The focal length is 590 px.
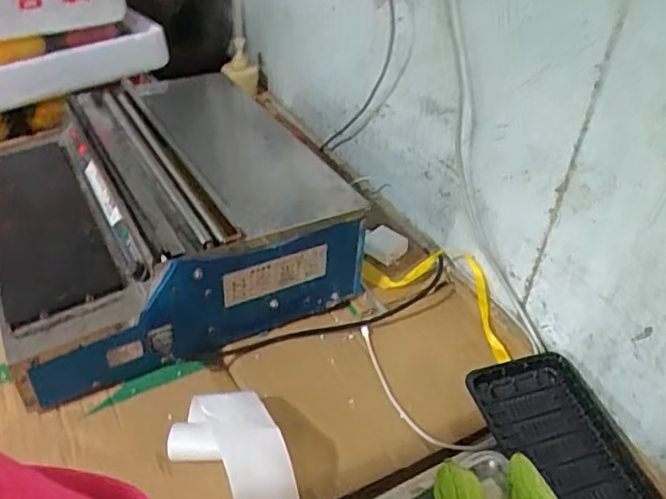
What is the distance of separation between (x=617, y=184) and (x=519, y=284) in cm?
20.6

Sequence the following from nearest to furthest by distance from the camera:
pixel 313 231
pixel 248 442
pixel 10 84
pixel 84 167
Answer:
pixel 248 442 < pixel 313 231 < pixel 84 167 < pixel 10 84

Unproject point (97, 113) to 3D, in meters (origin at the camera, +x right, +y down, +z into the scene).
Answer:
(-0.347, -0.201, 0.871)

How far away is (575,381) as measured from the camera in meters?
0.705

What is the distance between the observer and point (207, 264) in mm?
653

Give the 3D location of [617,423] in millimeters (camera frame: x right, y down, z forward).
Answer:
(330, 201, 688)

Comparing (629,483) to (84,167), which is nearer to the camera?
(629,483)

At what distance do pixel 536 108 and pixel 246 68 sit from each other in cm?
74.2

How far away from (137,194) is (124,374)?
21.2cm

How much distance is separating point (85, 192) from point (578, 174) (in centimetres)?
62.7

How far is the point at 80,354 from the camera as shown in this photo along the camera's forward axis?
0.642 m

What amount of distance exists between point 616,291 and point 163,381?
1.710ft

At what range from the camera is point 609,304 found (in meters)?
0.669

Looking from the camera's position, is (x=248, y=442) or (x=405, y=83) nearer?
(x=248, y=442)

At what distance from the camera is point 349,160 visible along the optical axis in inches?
43.48

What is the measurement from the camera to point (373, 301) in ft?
2.681

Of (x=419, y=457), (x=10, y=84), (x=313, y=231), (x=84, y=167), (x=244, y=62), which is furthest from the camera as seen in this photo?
(x=244, y=62)

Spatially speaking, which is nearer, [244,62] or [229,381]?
[229,381]

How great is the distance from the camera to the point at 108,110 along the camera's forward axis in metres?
0.881

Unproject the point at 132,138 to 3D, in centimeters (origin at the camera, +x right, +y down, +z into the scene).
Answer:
(-28.1, -15.6, 83.2)

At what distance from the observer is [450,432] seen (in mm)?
718

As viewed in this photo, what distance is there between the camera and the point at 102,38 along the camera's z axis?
891mm

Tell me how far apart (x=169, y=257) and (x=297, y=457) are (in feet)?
0.822
